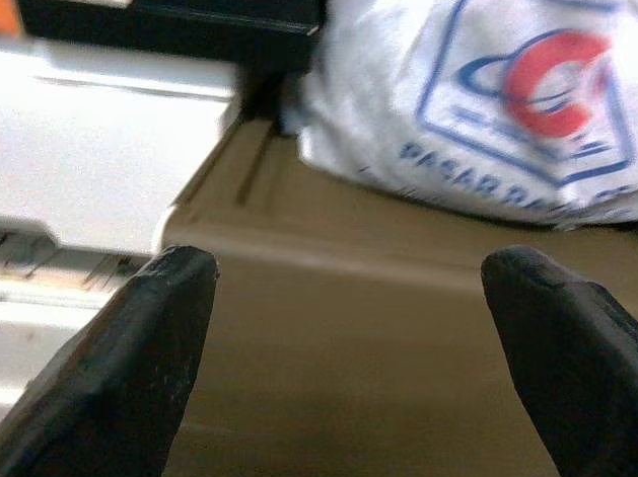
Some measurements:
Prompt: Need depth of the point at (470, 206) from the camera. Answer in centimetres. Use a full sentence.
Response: In camera coordinates, the point at (470, 206) has a depth of 29.1 centimetres.

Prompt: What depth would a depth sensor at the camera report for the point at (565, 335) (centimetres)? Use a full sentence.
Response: Looking through the camera, the point at (565, 335) is about 6.9 centimetres away.

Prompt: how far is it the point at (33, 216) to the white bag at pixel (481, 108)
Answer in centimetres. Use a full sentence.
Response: The distance separating the point at (33, 216) and the white bag at pixel (481, 108) is roughly 37.4 centimetres.

